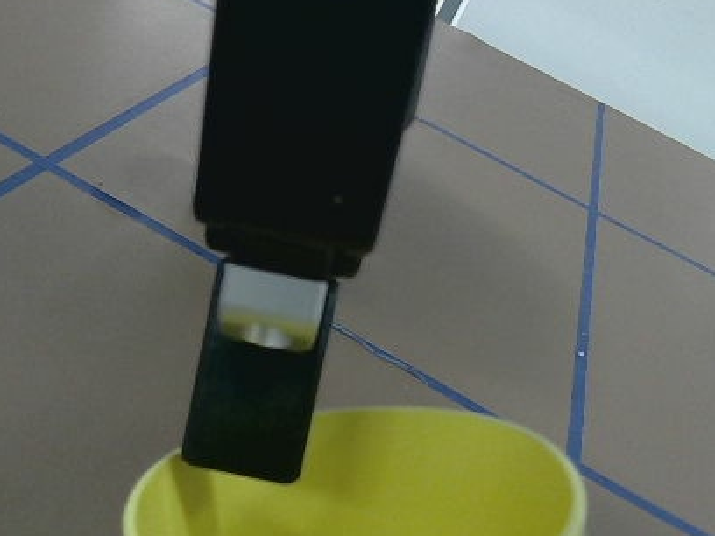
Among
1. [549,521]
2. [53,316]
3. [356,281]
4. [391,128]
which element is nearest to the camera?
[391,128]

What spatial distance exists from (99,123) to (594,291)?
444 millimetres

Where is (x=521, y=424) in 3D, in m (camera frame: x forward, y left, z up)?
(0.541, -0.106, -0.101)

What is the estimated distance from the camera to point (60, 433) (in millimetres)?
383

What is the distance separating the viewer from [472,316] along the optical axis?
0.618m

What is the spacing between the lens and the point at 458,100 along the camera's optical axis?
0.967 m

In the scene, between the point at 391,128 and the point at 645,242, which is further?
the point at 645,242

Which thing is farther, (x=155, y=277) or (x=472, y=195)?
(x=472, y=195)

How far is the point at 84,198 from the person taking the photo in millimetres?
528

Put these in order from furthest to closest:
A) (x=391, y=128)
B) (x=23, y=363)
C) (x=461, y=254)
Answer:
(x=461, y=254)
(x=23, y=363)
(x=391, y=128)

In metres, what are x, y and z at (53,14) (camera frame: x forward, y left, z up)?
(0.712, 0.275, 0.230)

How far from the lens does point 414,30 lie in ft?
0.407

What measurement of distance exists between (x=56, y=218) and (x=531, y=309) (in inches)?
14.57

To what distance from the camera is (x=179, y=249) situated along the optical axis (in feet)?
1.739

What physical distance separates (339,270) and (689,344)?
0.649 m

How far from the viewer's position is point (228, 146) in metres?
0.133

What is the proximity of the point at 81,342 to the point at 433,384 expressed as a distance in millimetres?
226

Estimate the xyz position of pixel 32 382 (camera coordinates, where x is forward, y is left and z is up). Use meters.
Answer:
(0.399, 0.162, -0.058)

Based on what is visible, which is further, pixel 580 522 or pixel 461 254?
pixel 461 254

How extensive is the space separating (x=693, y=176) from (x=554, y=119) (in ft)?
0.692

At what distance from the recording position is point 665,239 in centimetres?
89.4

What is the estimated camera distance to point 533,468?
0.160 metres

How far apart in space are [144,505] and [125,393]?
0.287 metres
